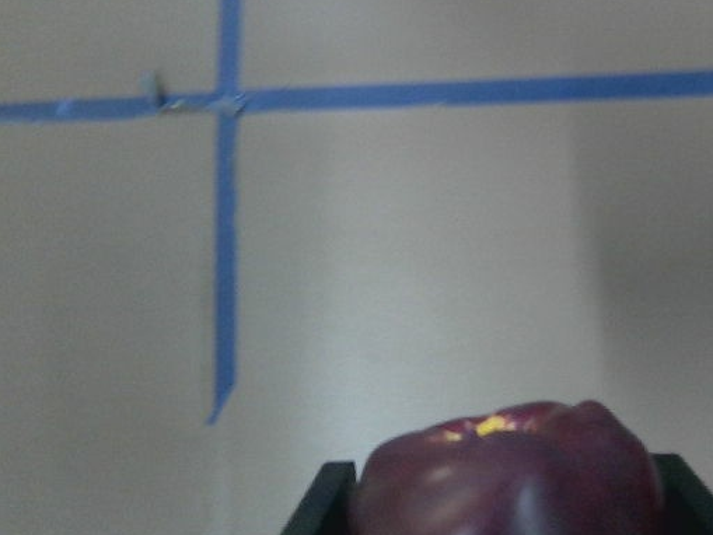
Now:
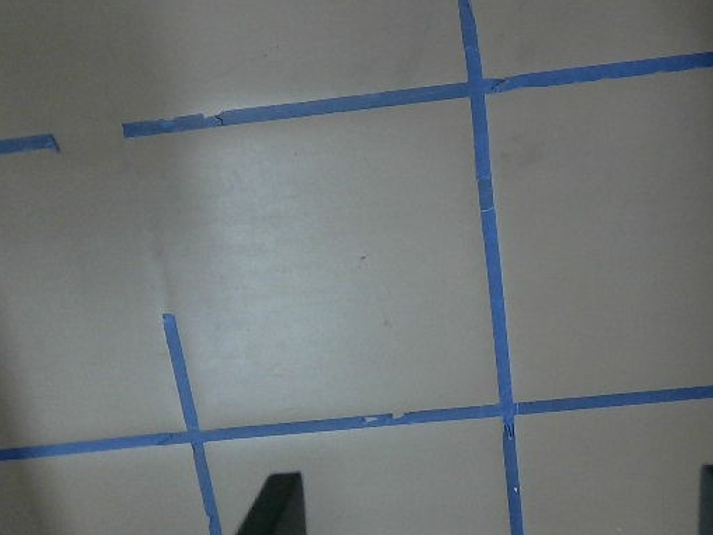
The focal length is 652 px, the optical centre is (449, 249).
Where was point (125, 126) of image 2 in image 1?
out of view
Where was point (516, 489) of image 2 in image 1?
out of view
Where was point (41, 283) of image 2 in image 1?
out of view
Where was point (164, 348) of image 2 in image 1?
out of view
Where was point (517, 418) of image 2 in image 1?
out of view
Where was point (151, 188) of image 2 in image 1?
out of view
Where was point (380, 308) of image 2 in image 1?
out of view
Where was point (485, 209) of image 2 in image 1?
out of view
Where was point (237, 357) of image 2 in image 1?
out of view
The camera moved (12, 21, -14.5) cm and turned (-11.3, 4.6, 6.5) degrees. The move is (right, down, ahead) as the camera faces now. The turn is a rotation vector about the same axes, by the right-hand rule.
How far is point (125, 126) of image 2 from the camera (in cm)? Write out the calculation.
In image 1: out of view, so can't triangulate
Estimated depth ≈ 45.5 cm
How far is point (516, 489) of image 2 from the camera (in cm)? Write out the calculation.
In image 1: out of view, so can't triangulate
Estimated depth ≈ 51.1 cm
